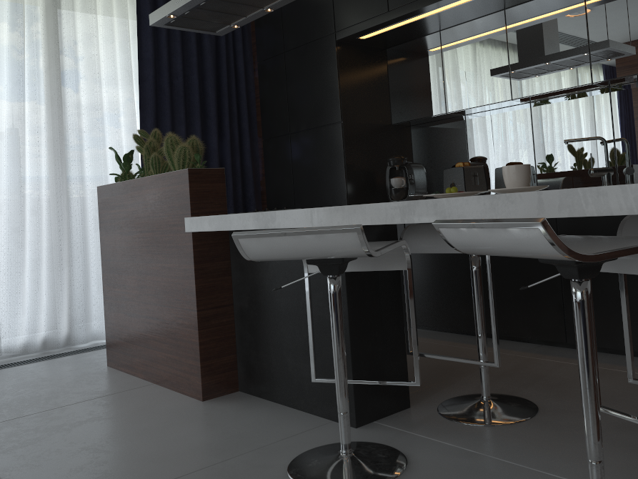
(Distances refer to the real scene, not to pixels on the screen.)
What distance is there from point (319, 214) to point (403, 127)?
2729 millimetres

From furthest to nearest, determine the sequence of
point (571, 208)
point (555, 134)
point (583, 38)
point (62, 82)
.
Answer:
point (62, 82) > point (555, 134) > point (583, 38) > point (571, 208)

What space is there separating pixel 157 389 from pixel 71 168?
1.84 meters

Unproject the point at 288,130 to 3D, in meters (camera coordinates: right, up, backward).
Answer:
(-0.23, 0.80, -4.59)

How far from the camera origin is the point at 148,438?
7.51ft

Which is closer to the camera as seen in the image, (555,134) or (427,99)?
(555,134)

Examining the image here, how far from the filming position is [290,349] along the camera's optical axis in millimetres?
2474

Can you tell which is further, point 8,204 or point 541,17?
point 8,204

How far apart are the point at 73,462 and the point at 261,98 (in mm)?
3260

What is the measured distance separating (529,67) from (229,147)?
7.28 feet

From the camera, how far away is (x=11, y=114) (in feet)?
12.6

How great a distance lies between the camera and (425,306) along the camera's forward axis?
371 centimetres

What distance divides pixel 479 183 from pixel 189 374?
2044mm

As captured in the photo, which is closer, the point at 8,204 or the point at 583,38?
the point at 583,38

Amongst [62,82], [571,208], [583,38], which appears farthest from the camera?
[62,82]

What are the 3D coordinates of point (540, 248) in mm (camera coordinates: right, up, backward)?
(426, -17, -1208)

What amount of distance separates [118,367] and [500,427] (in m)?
2.05

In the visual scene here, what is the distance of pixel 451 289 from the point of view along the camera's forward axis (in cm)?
355

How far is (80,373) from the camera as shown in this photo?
3359 mm

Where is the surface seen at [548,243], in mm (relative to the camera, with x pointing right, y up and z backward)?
(428, -7, -1171)

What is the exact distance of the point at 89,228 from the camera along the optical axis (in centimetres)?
418

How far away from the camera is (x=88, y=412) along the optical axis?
2662 mm

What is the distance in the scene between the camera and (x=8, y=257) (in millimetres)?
3853
